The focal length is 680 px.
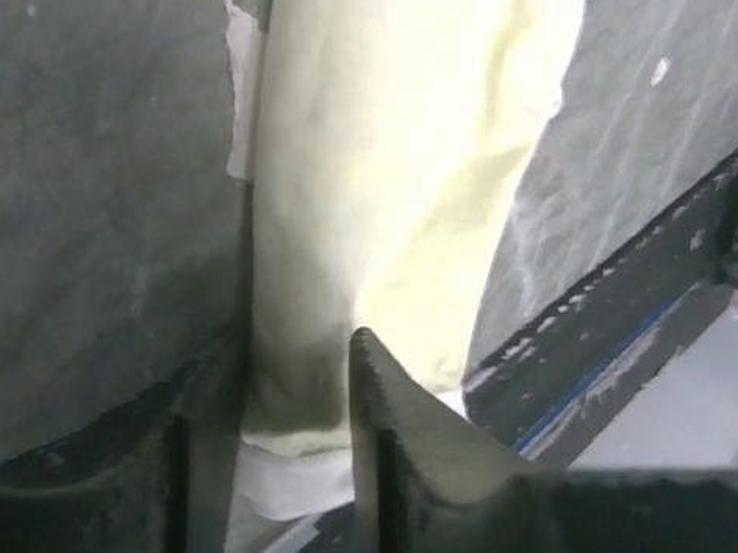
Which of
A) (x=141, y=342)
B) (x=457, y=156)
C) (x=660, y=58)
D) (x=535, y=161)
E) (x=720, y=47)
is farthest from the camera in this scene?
(x=720, y=47)

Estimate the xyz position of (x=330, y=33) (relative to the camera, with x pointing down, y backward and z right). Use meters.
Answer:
(-0.043, -0.119, -0.007)

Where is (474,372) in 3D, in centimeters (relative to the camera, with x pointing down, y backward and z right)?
(3.4, -24.2, 3.7)

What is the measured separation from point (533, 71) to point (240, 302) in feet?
0.279

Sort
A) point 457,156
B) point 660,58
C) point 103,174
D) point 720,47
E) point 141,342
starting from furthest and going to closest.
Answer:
1. point 720,47
2. point 660,58
3. point 457,156
4. point 141,342
5. point 103,174

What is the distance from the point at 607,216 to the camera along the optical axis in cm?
26.7

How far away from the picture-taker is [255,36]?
0.123 m

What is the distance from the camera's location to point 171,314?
13.5cm

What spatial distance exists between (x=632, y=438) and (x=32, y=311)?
37.6 centimetres

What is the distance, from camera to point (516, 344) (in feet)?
0.845

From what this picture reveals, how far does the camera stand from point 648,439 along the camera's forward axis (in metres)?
0.442

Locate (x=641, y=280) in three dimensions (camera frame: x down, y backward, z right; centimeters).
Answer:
(0.2, -31.9, 12.4)

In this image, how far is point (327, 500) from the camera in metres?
0.167

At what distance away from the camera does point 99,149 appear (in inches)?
4.33

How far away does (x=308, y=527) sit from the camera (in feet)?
0.678

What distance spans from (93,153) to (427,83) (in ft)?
0.217

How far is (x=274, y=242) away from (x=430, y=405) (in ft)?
0.170

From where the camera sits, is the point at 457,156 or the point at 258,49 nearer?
the point at 258,49

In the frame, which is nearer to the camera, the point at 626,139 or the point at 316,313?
the point at 316,313

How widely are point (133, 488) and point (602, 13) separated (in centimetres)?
19.5

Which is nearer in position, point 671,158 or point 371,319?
point 371,319

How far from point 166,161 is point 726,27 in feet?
0.815

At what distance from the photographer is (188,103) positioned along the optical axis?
0.119m
